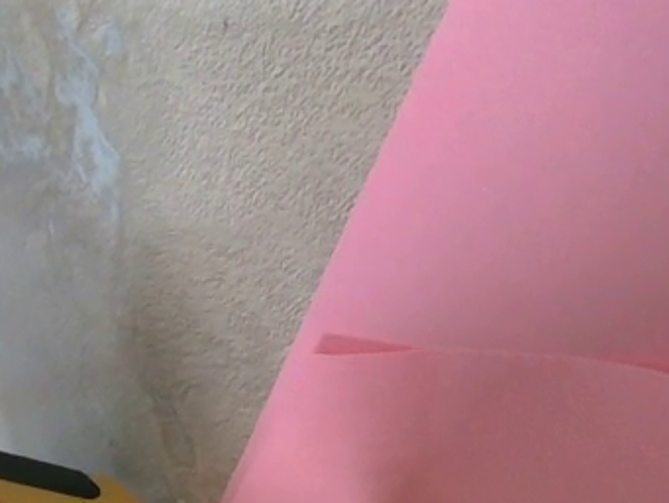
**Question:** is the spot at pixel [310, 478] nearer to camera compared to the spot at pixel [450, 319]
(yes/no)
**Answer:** no

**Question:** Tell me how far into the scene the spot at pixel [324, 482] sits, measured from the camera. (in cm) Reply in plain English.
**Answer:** Approximately 9.2 centimeters.

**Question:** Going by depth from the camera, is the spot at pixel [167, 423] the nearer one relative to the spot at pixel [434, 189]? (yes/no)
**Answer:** no

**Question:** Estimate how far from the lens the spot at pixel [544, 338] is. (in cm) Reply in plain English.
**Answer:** I'd say 6.6 centimeters.

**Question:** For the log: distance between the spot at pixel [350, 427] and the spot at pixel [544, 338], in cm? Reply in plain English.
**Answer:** They're about 2.9 centimeters apart.

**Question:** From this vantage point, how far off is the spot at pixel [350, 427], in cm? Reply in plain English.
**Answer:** Close to 8.7 centimeters.

